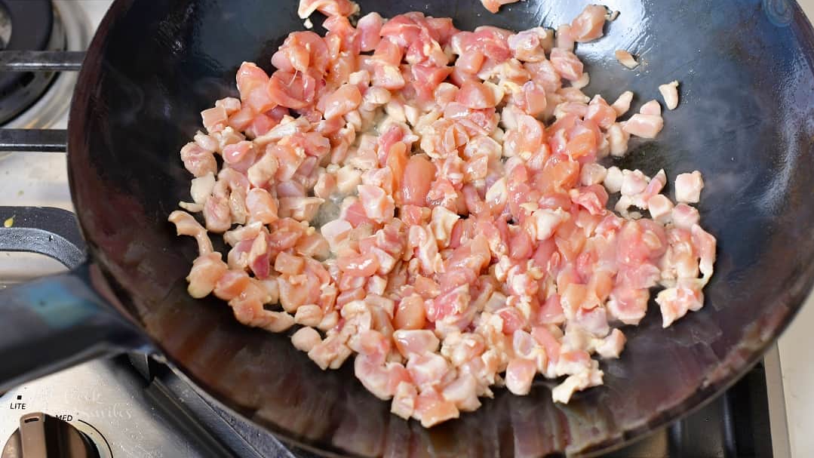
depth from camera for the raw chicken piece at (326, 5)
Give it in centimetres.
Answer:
It's roughly 52.0 centimetres from the lens.
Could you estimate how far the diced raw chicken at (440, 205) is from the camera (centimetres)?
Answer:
Maybe 49.0 centimetres.
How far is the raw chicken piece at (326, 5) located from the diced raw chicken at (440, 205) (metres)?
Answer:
~0.106 metres
